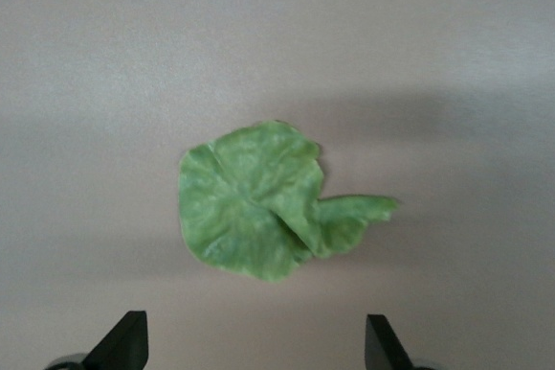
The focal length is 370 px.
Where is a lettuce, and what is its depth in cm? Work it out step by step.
Pixel: (263, 200)
Endpoints: (250, 126), (306, 259)
Size in the image = sqrt((306 - 250)^2 + (259 - 126)^2) = 144 px
True size: about 10.1 cm
Distance from the camera = focal length * true size / size in the image = 370 * 10.1 / 144 = 26.0 cm
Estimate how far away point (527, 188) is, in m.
0.25
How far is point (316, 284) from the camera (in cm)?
27.5
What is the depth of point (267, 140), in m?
0.24
